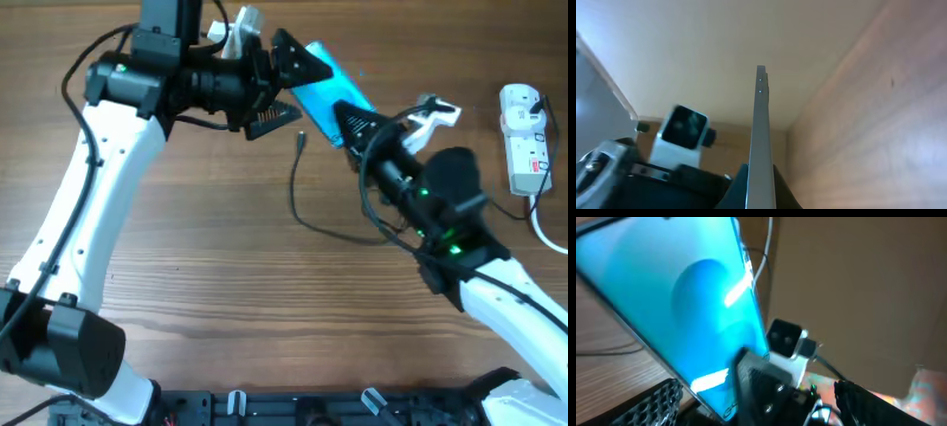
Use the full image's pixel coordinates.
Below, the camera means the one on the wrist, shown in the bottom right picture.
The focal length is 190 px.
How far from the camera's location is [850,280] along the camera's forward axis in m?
0.76

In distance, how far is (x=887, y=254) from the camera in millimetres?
689

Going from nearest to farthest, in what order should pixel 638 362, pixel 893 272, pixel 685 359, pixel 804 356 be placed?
pixel 685 359, pixel 804 356, pixel 638 362, pixel 893 272

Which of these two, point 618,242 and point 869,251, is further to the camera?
point 869,251

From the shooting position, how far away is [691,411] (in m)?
0.52

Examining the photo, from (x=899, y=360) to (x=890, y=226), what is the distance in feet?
1.67

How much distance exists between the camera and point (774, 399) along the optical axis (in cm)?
15.3

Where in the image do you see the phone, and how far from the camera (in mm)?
(675,304), 85 mm

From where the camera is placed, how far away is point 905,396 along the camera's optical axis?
0.76 metres

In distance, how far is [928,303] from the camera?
672 mm

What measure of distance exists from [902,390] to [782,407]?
842 mm

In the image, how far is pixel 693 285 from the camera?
0.291 ft

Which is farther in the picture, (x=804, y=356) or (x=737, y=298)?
(x=804, y=356)

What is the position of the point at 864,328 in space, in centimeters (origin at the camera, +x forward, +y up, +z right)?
(77.3, -2.6, 42.1)

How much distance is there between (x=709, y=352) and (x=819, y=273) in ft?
2.55

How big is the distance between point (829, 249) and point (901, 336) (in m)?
0.44

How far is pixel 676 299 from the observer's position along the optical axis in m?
0.09

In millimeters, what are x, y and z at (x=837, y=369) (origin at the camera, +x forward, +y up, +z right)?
(850, -213, 344)
